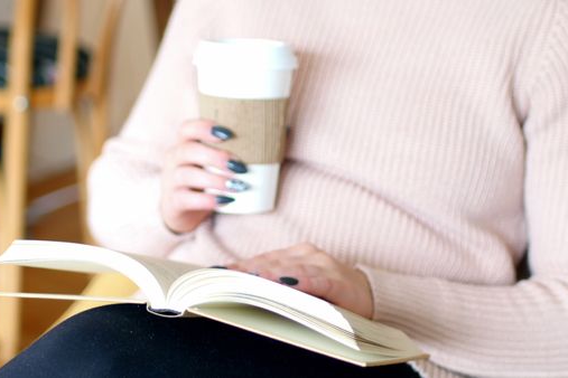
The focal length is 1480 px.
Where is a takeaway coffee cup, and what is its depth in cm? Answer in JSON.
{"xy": [249, 109], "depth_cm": 119.0}
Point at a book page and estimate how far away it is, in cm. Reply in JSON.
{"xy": [288, 308], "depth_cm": 101.2}
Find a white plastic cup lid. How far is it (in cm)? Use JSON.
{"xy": [245, 54], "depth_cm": 116.8}
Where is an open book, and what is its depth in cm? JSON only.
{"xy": [225, 301], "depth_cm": 103.0}
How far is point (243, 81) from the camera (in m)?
1.17
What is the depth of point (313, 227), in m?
1.30
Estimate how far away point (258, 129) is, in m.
1.21
